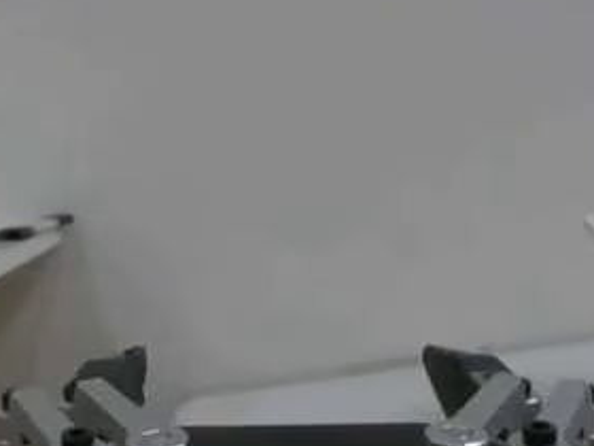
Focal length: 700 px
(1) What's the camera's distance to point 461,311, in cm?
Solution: Its depth is about 73.0 cm.
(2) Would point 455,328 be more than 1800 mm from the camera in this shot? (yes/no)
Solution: No.
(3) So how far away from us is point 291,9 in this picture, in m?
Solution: Approximately 0.683 m.
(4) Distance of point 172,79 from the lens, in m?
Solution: I'd estimate 0.705 m.
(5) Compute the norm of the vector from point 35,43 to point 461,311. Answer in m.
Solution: 0.523 m
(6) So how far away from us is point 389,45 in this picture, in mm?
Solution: Approximately 683 mm.
